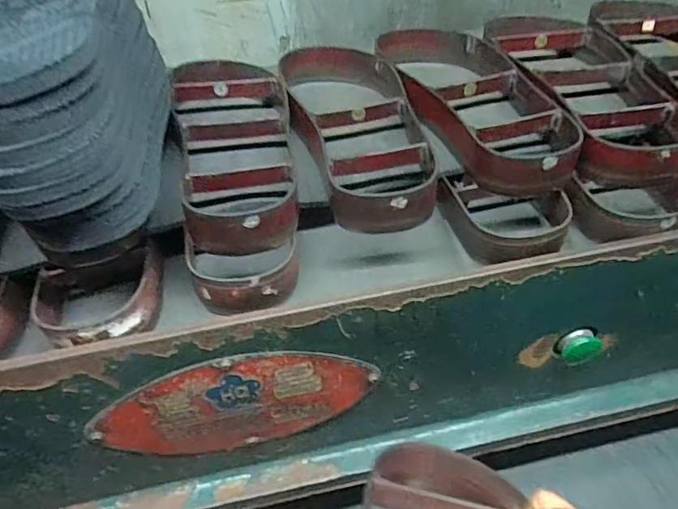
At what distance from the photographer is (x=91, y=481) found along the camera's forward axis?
469 millimetres

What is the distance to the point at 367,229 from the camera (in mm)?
420

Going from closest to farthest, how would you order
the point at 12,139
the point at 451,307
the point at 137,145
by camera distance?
the point at 12,139
the point at 137,145
the point at 451,307

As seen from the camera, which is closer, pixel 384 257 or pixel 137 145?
pixel 137 145

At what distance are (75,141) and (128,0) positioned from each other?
166 mm

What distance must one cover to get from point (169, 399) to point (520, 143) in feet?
1.249

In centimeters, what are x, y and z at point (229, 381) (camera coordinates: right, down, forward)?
(-8.8, 10.1, 41.6)

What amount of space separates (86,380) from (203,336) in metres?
0.094

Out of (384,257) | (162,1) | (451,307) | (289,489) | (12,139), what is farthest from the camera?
(162,1)

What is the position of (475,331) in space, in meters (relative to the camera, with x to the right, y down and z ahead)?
(0.115, 0.065, 0.440)

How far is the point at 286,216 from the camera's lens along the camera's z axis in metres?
0.392

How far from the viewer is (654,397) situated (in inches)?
21.53

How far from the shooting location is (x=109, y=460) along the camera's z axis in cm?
45.6

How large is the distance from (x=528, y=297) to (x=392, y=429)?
19.8 centimetres

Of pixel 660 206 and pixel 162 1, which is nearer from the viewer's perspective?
pixel 660 206

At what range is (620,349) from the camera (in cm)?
50.9

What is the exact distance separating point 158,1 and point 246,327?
4.051 ft

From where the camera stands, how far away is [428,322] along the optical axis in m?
0.420

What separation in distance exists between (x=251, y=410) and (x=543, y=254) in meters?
0.275

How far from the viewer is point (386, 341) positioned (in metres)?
0.421

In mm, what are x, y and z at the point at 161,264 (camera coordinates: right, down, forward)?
(-148, 8, 435)

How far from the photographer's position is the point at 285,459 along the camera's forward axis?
1.683ft

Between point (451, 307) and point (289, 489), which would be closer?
point (451, 307)
